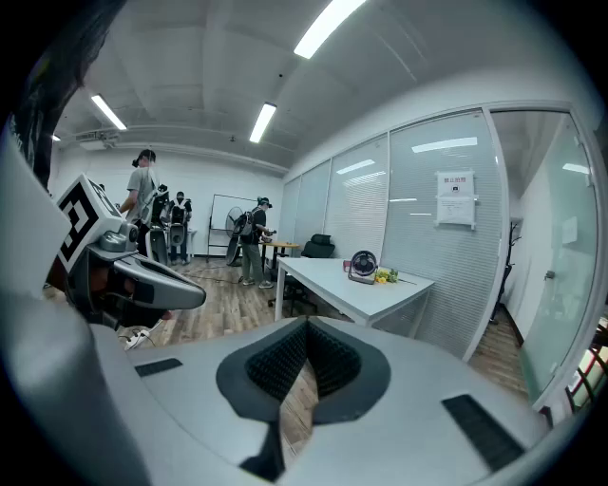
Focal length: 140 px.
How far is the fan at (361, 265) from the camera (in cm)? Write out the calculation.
Real size ≈ 15.6 cm
Endpoints: (350, 263), (375, 269)
Size in pixels = √((375 − 350)² + (269 − 263)²) = 26 px
Depth = focal length × real size ÷ size in pixels = 140 × 15.6 ÷ 26 = 84.0 cm
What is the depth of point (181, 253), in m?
2.704
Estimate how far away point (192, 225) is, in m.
3.208
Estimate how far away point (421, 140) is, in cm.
105.9
